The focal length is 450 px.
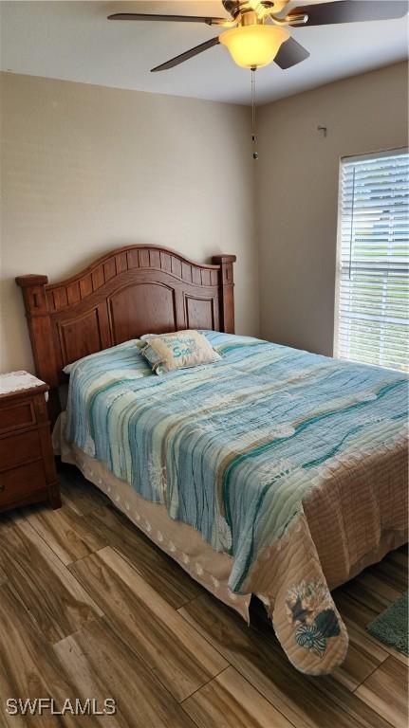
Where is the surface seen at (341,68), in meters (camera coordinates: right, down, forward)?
(0.83, -1.79, 2.75)

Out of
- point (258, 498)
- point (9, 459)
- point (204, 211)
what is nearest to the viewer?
point (258, 498)

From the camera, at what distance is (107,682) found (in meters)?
1.60

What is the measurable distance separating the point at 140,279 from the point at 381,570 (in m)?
2.29

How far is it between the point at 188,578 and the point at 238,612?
36 cm

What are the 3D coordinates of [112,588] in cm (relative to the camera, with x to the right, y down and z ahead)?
(-41, 100, 202)

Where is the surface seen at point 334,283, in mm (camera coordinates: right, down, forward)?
(968, -597, 3385)

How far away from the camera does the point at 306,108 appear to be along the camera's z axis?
3.27m

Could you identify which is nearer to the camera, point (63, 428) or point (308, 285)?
point (63, 428)

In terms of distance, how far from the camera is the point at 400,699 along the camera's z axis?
1494 millimetres

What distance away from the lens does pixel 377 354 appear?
325cm

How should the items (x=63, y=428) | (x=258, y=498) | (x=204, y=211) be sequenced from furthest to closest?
(x=204, y=211)
(x=63, y=428)
(x=258, y=498)

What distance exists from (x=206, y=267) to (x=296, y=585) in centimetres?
254

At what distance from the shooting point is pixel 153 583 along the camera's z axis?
2037 millimetres

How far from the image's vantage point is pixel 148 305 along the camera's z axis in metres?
3.28

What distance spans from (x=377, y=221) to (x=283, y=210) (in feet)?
2.75

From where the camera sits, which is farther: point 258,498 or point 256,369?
point 256,369

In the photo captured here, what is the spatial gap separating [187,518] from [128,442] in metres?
0.52

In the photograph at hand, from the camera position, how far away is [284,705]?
149cm

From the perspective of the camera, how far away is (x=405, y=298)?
2998 mm

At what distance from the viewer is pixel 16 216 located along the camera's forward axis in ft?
8.79

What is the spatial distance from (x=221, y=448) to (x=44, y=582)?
1063 mm
